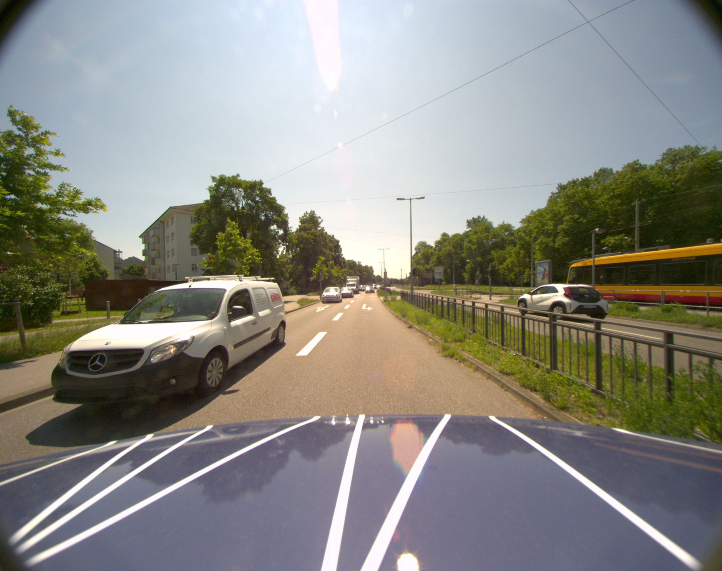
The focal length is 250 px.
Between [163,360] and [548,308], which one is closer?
[163,360]

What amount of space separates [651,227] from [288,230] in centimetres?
5973

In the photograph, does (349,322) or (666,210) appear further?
(666,210)

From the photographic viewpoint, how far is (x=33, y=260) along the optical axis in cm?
635

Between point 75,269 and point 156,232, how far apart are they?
3604 cm

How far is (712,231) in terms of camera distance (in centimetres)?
3701

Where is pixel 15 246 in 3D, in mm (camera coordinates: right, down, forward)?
(-8332, -1001, 6087)

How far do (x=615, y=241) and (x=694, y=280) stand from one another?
39.6 metres

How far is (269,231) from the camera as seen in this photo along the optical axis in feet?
86.9

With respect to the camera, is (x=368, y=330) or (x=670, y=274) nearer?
(x=368, y=330)

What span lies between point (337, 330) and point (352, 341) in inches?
77.0

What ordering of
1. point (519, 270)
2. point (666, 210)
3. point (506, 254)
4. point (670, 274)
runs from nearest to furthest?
point (670, 274), point (666, 210), point (519, 270), point (506, 254)

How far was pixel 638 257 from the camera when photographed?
53.2 feet

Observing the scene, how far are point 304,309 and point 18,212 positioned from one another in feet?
45.3

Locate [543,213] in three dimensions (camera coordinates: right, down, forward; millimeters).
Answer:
(45351, -18576, 63557)

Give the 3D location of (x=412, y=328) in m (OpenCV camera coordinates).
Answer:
(1.74, 1.38, 8.83)

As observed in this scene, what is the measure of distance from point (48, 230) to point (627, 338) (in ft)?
51.6

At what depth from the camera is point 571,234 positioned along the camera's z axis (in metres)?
52.3

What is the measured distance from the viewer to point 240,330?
4.67 metres

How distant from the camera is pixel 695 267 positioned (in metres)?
14.6

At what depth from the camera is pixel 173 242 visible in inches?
1663

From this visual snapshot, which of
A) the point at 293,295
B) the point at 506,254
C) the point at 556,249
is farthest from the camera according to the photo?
the point at 506,254

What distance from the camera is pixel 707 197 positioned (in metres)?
38.8
